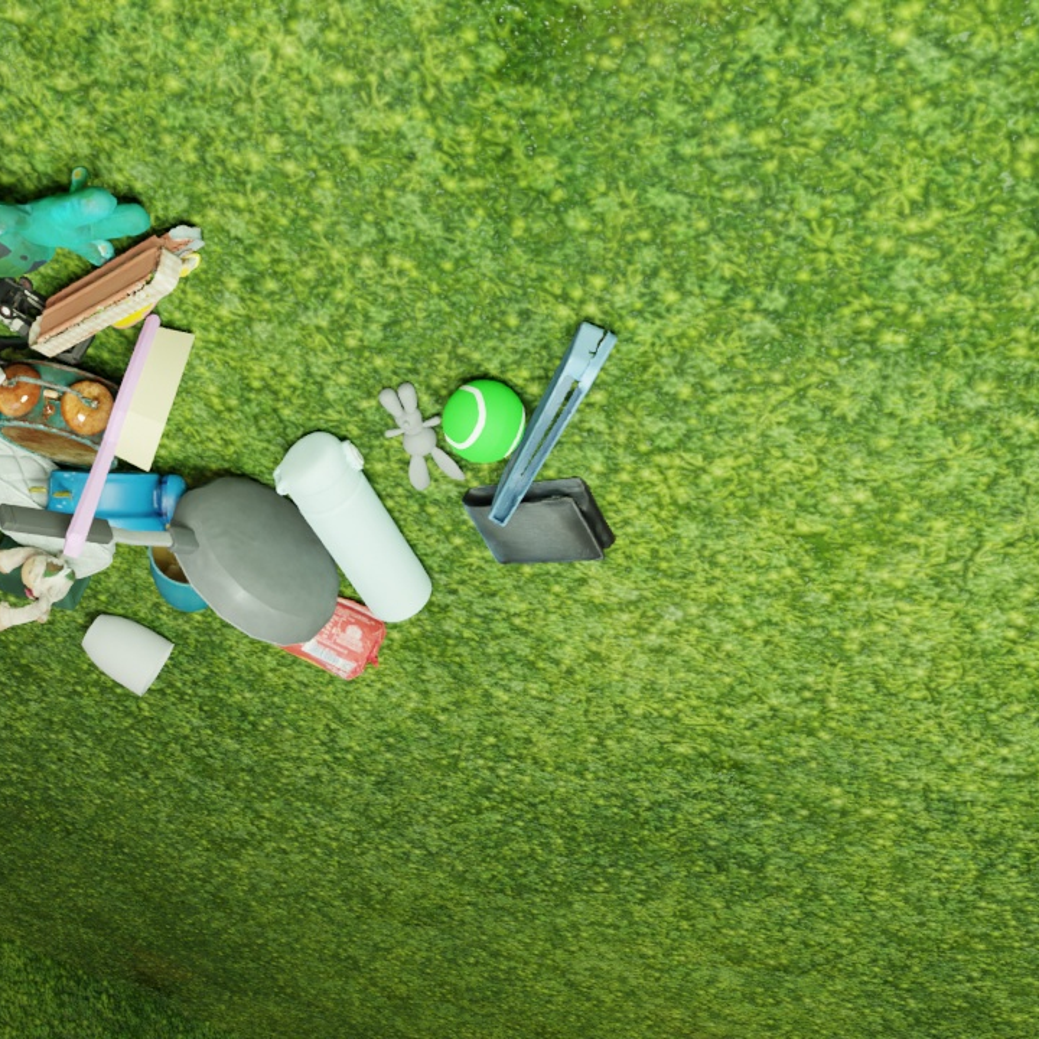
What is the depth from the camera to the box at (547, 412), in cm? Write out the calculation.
Edge pixels: (600, 329), (496, 523)
True size across the view: about 17.2 cm
Apparent size = sqrt((600 - 496)^2 + (523 - 329)^2) = 220 px
Focal length: about 1320 px
Depth = focal length * true size / apparent size = 1320 * 17.2 / 220 = 103.2 cm
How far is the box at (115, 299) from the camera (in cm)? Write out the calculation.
Edge pixels: (30, 347), (203, 243)
True size across the view: about 16.1 cm
Apparent size = sqrt((203 - 30)^2 + (347 - 243)^2) = 202 px
Depth = focal length * true size / apparent size = 1320 * 16.1 / 202 = 105.2 cm
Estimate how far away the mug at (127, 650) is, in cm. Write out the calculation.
Edge pixels: (88, 627), (159, 673)
True size across the view: about 9.9 cm
Apparent size = sqrt((159 - 88)^2 + (673 - 627)^2) = 85 px
Depth = focal length * true size / apparent size = 1320 * 9.9 / 85 = 153.7 cm
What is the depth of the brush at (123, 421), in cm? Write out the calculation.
Edge pixels: (160, 320), (71, 559)
True size across the view: about 20.8 cm
Apparent size = sqrt((160 - 71)^2 + (559 - 320)^2) = 255 px
Depth = focal length * true size / apparent size = 1320 * 20.8 / 255 = 107.7 cm
